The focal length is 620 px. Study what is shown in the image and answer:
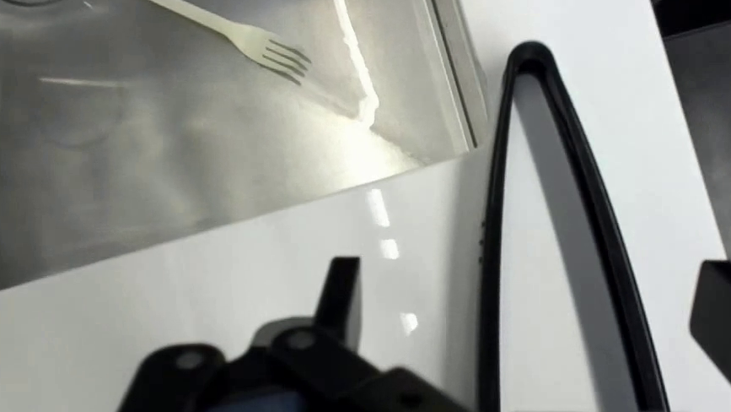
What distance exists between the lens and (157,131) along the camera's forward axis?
49.7 cm

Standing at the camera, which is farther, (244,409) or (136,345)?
(136,345)

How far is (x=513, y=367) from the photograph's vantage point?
0.285 meters

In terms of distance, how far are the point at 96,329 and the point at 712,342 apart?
27.2cm

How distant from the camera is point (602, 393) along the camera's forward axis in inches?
11.00

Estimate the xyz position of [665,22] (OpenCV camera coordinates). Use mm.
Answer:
(500, -306, 1008)

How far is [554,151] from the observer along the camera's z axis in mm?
285

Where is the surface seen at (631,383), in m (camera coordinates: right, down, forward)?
(0.123, 0.083, 0.277)

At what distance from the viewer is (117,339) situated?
1.012ft

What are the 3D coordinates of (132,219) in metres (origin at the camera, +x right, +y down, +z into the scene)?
(-0.181, 0.011, 0.498)

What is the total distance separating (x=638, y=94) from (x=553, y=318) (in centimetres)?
11.2

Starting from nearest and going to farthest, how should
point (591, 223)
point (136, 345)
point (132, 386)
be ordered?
1. point (132, 386)
2. point (591, 223)
3. point (136, 345)

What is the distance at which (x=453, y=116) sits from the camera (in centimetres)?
46.9

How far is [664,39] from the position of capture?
40.66 inches

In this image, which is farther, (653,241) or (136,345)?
(136,345)

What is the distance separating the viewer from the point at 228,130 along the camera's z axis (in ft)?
1.607

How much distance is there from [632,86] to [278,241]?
18.2cm

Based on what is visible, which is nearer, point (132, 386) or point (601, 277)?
point (132, 386)

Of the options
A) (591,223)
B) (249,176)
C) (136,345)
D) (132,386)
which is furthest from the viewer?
(249,176)

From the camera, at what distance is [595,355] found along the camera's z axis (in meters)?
0.280

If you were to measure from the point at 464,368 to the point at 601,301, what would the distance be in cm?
7.2

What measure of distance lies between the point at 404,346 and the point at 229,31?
0.306 meters

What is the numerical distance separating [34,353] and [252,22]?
286mm
